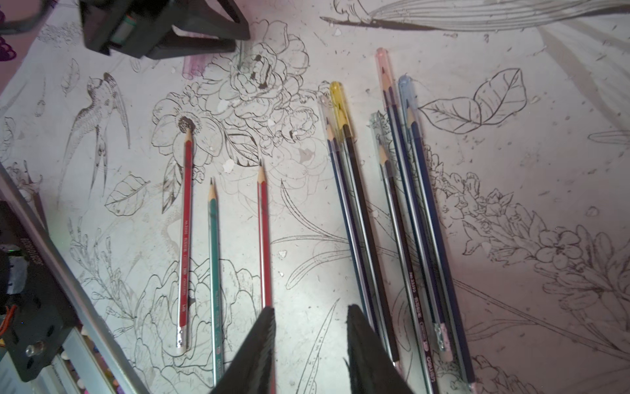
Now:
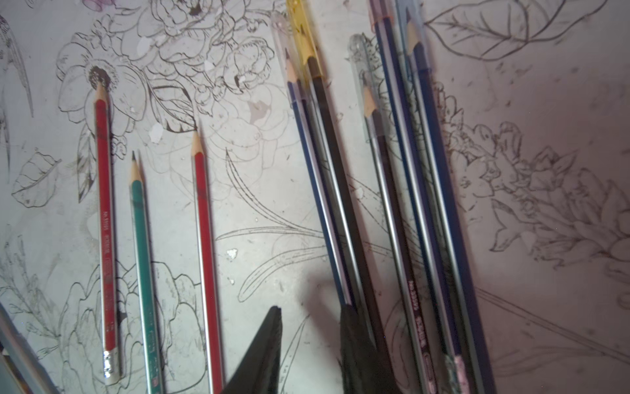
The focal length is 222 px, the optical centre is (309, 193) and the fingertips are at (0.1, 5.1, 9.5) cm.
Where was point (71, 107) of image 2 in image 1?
[162, 144]
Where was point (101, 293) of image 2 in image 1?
[177, 283]
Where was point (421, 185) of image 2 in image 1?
[417, 209]
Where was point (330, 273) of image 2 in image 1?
[353, 269]
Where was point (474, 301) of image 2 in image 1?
[453, 288]
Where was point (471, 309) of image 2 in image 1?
[450, 293]
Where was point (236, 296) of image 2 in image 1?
[284, 285]
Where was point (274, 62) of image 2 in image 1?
[318, 124]
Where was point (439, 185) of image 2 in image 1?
[428, 210]
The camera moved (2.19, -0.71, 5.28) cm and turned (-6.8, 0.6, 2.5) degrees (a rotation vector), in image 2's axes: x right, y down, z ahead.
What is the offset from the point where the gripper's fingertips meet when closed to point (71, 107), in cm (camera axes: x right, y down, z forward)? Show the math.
In image 1: (162, 144)
Lens distortion: small
With the camera's turn undone = (162, 144) rotated by (6.8, -0.6, -2.5) degrees = (151, 122)
Shift in x = 151 - 71 = 80 px
Pixels from centre = 151 - 309 = -158 px
Depth = (focal length * move right - pixels from centre * move ahead) / shift = (222 * 2.19 - (-158) * 5.28) / 80 = (486.18 - (-834.24)) / 80 = 1320.42 / 80 = 16.5 cm
Right of the camera: about -17.8 cm
Down from the camera: about -5.9 cm
From the fingertips = (right, down, depth) - fingertips = (-17.8, -5.9, 16.5) - (0.1, 5.1, 9.5) = (-17.9, -11.0, 7.0) cm
If I closed now, would that point be between the fingertips? no
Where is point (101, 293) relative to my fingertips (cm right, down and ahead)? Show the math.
In image 1: (177, 283)
Lens distortion: small
With the camera's turn undone = (177, 283) rotated by (6.8, -0.6, -2.5) degrees = (183, 259)
Shift in x = 183 - 101 = 82 px
Pixels from centre = 183 - 309 = -126 px
Depth = (focal length * move right - pixels from centre * move ahead) / shift = (222 * 2.19 - (-126) * 5.28) / 82 = (486.18 - (-665.28)) / 82 = 1151.46 / 82 = 14.0 cm
Right of the camera: about -13.1 cm
Down from the camera: about 5.9 cm
From the fingertips = (right, down, depth) - fingertips = (-13.1, 5.9, 14.0) - (0.1, 5.1, 9.5) = (-13.2, 0.8, 4.5) cm
If I closed now, would that point be between the fingertips? no
